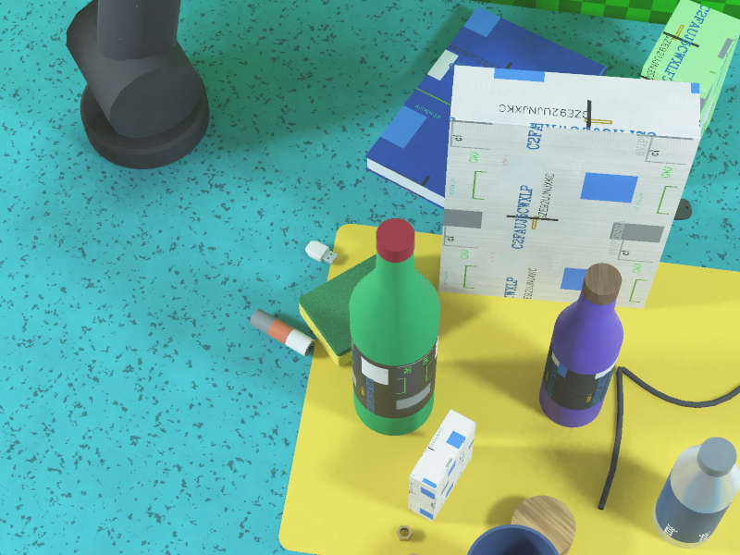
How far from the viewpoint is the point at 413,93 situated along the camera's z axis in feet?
4.90

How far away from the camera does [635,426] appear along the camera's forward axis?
1.33 meters

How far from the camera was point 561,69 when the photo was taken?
4.943 ft

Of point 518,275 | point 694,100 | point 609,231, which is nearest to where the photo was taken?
point 694,100

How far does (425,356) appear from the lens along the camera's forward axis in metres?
1.20

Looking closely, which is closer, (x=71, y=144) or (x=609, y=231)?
(x=609, y=231)

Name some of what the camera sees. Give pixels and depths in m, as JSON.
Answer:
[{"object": "cylinder", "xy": [548, 520], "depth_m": 1.256}, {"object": "bottle", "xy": [394, 337], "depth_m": 1.158}]

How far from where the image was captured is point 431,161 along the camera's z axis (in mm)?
1451

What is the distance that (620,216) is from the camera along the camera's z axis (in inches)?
49.19

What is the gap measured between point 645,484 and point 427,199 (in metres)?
0.37

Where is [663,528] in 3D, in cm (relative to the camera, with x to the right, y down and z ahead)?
(26.1, 22.3, 125.9)

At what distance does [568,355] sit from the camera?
3.976ft

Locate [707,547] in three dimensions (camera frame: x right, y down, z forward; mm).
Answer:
(302, 242, 1270)

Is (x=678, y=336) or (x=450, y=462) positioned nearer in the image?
(x=450, y=462)

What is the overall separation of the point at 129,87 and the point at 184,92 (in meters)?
0.07

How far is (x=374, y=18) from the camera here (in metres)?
1.57

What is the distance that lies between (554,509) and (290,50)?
596 millimetres

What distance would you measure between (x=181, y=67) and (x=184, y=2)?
0.23 m
